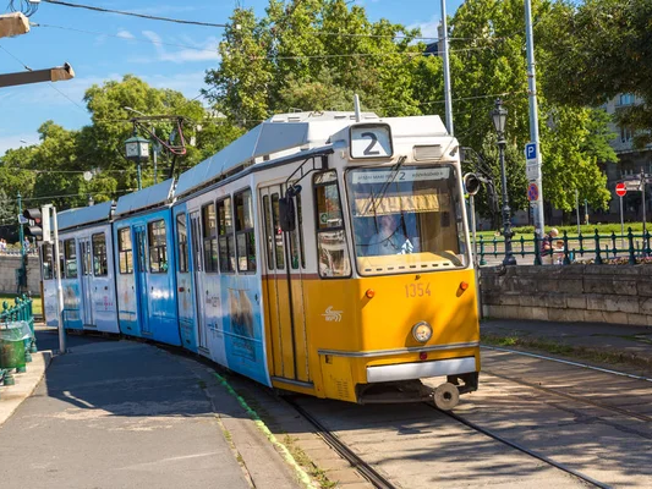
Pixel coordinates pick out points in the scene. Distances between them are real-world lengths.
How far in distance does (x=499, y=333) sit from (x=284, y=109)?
34812 mm

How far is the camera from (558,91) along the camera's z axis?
1656cm

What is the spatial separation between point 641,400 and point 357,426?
9.94 ft

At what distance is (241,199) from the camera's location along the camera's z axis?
1147 cm

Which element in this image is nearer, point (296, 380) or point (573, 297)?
point (296, 380)

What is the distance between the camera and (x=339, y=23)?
2194 inches

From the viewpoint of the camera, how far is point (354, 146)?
9390mm

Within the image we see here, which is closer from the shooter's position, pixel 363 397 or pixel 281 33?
pixel 363 397

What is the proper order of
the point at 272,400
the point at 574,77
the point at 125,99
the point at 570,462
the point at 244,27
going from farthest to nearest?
the point at 125,99 > the point at 244,27 > the point at 574,77 > the point at 272,400 > the point at 570,462

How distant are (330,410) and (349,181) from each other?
274 cm

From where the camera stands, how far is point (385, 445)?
8.65 metres

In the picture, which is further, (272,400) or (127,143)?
(127,143)

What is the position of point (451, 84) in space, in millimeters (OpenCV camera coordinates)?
(7828, -9918, 60704)

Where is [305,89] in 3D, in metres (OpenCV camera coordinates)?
(-1.03, -7.65, 48.35)

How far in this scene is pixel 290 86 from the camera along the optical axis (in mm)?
50035

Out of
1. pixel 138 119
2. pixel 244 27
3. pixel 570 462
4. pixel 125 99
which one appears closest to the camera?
pixel 570 462

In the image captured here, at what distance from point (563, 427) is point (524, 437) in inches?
22.0

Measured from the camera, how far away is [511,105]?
59.2 metres

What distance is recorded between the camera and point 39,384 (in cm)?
1361

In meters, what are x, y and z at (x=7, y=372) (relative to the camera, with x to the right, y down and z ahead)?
(-4.29, 1.72, 13.18)

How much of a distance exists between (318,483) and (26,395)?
6.16m

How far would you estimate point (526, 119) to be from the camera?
60727 mm

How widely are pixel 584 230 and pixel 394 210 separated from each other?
4441cm
